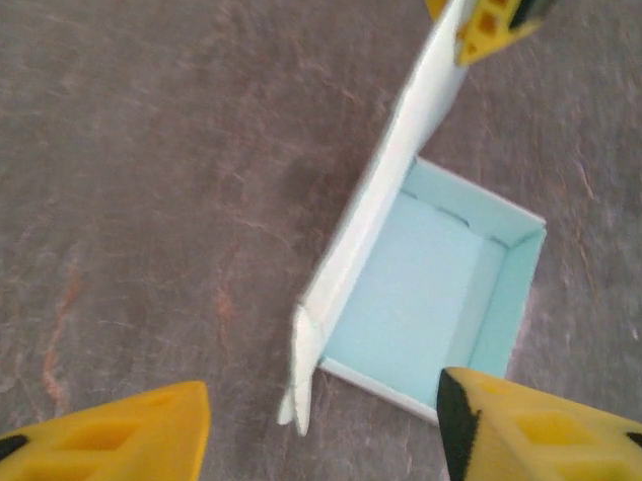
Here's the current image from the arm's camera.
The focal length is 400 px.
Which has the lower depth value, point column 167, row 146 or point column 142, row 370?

Point column 167, row 146 and point column 142, row 370 differ in depth, and the closer of them is point column 142, row 370.

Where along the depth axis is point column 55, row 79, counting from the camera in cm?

The distance from the camera to point column 55, row 79 is 29.9 cm.

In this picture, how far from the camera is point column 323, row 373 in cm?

Point column 323, row 373 appears at a camera distance of 26.7 cm.

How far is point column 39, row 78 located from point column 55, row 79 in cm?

Point column 39, row 78 and point column 55, row 79 are 1.1 cm apart.

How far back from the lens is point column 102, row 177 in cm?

The distance between the lens and point column 102, row 177 is 28.3 cm.

